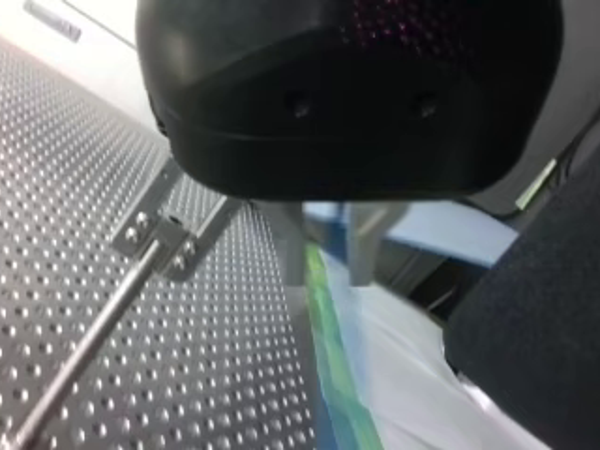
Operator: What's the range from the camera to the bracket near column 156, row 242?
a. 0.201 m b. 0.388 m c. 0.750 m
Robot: a.
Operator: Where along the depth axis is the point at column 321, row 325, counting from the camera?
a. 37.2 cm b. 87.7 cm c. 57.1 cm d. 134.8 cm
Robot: c.
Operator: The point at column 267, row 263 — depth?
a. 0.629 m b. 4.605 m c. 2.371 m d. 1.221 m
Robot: a.
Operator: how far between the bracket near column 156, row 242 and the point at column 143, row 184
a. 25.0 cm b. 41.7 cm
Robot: b.
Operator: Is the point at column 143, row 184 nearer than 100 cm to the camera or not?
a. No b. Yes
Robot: b.
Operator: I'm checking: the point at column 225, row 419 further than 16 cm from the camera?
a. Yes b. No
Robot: a.
